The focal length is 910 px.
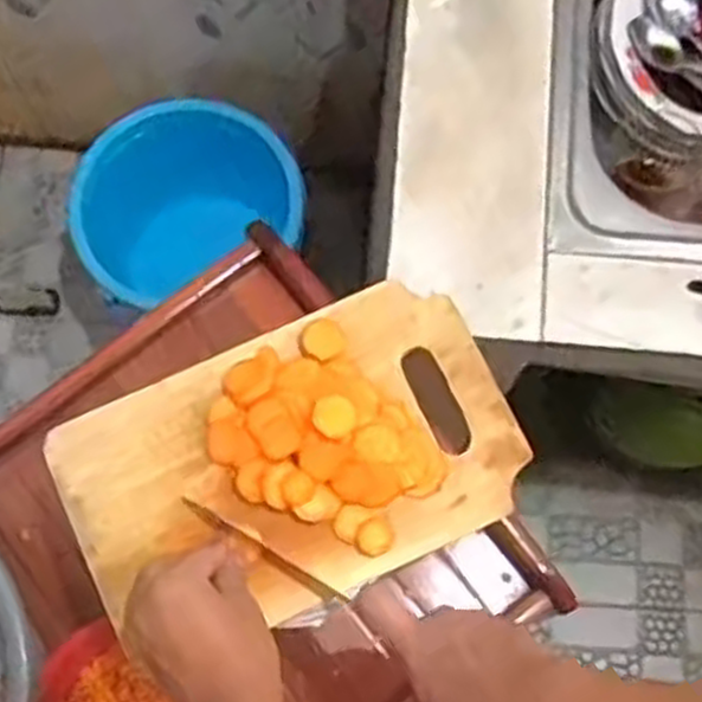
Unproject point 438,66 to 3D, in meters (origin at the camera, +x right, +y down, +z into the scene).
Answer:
(0.074, -0.240, 0.812)

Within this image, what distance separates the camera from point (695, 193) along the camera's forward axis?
34.62 inches

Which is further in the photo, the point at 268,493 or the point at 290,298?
the point at 290,298

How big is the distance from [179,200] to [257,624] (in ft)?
2.684

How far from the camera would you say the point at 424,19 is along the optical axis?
81.6cm

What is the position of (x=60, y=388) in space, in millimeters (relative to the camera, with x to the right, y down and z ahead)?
(-270, 36, 836)

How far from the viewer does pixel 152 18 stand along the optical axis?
1.237 m

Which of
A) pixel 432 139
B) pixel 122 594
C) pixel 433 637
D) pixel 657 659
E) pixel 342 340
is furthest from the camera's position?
pixel 657 659

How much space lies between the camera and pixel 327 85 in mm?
1397

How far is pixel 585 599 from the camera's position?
139.4 cm

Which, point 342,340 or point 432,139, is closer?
point 342,340

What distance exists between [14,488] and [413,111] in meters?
0.481

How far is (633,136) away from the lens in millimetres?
892

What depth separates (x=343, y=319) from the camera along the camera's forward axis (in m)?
0.630

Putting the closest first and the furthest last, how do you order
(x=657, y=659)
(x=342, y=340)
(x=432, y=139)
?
(x=342, y=340)
(x=432, y=139)
(x=657, y=659)

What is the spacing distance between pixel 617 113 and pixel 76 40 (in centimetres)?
78.6

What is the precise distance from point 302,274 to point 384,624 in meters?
0.397

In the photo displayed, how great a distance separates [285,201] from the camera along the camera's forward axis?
126.2 cm

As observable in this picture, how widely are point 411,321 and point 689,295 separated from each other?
282 millimetres

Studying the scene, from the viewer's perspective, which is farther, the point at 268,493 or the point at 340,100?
the point at 340,100

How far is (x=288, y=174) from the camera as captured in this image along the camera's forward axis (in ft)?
4.113

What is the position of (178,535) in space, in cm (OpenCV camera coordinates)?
(-11.4, 12.1, 58.4)

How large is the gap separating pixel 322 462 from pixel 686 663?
1007 millimetres
